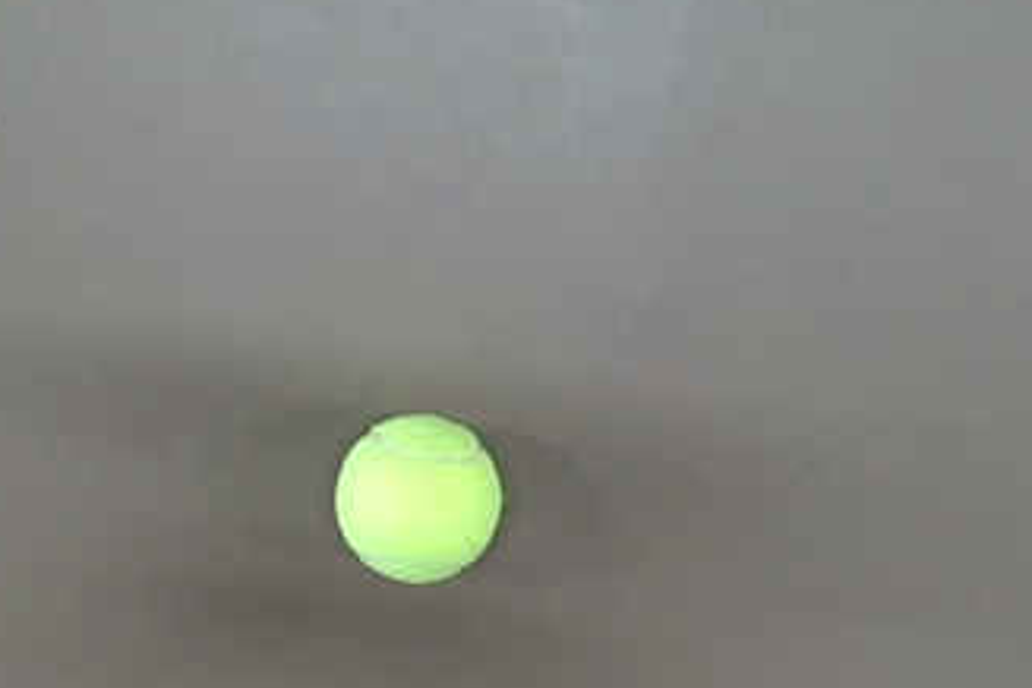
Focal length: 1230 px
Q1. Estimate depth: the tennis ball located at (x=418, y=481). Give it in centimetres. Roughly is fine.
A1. 46

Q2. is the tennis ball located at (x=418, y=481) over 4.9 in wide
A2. no

